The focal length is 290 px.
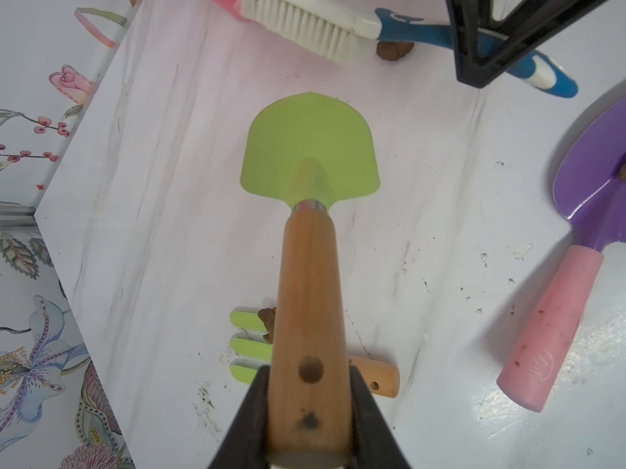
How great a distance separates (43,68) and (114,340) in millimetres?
393

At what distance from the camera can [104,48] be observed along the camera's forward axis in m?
0.44

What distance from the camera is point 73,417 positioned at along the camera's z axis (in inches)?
17.48

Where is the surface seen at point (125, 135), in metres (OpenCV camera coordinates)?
(-0.268, -0.133, 0.403)

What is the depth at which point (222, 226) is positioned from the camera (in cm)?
32.9

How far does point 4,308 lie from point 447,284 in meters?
0.65

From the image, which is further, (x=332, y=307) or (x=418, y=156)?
(x=418, y=156)

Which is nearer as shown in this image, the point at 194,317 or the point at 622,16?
the point at 622,16

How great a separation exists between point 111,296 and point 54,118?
0.999 ft

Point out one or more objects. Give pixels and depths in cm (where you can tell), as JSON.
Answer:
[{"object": "lime-green hand trowel", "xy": [307, 148]}, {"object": "green hand rake", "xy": [249, 343], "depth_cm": 30.8}, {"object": "white-bristled brush", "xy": [301, 19], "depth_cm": 16.0}]

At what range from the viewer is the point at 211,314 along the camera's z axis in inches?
13.37

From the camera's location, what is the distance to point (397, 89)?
0.24 meters

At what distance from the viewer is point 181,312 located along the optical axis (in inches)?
14.17

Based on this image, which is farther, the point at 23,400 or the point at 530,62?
the point at 23,400

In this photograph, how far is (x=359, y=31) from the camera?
14.8 cm

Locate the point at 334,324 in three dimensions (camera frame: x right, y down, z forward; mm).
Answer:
(6, 25, 88)

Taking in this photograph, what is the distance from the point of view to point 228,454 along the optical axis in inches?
2.49

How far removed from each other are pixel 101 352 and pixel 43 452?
13.0 centimetres
